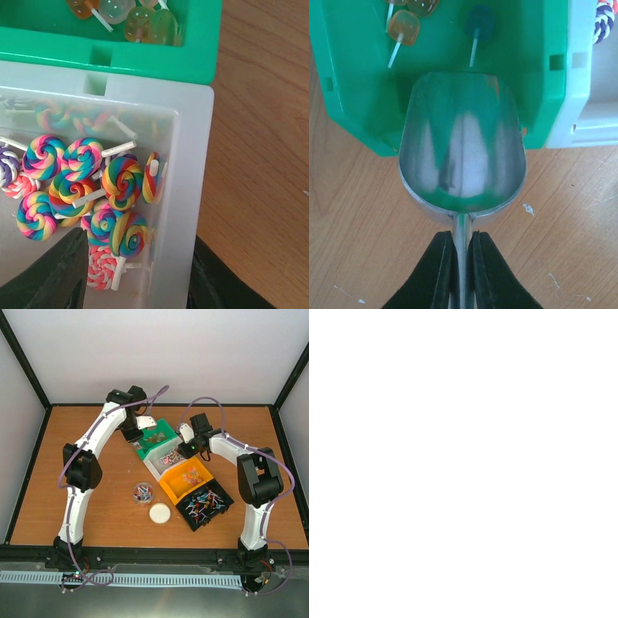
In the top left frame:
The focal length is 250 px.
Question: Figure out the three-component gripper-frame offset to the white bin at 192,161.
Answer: right: 1.8 cm / up: 3.5 cm / forward: 0.0 cm

